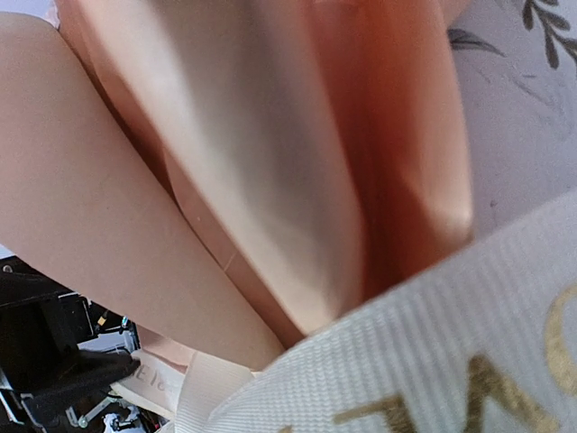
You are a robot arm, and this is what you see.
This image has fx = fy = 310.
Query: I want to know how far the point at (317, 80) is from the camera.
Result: 2.5 inches
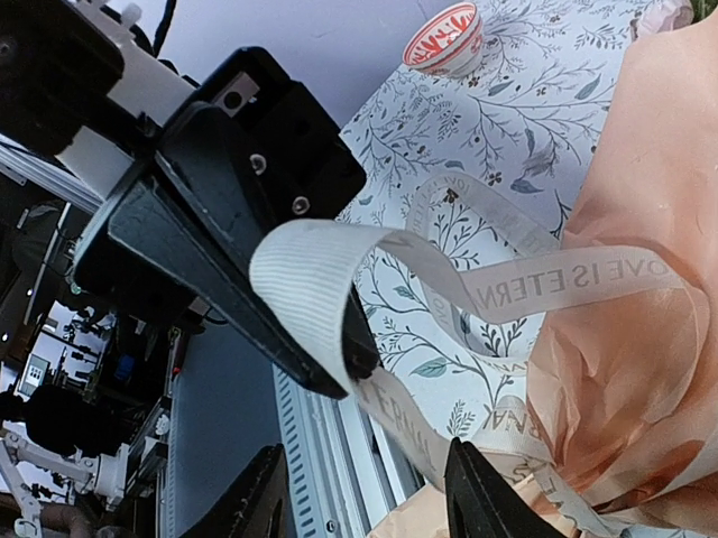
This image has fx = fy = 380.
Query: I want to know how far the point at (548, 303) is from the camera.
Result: 5.6 inches
